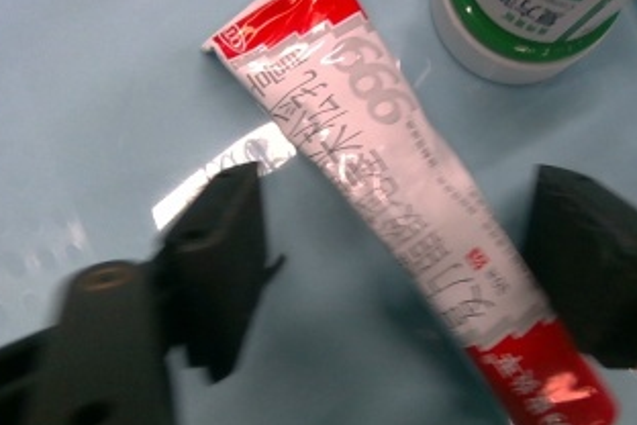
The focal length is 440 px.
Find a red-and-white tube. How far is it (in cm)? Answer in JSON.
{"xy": [417, 227], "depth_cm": 8.8}
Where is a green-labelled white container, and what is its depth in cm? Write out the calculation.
Pixel: (519, 27)
Endpoints: (439, 37), (603, 37)
Size in pixels = 603 - 439 = 164 px
Real size ≈ 3.5 cm
Depth = focal length * real size / size in pixels = 440 * 3.5 / 164 = 9.4 cm
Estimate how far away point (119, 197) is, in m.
0.107
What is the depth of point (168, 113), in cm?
10.6
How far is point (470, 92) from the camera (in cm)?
10.7
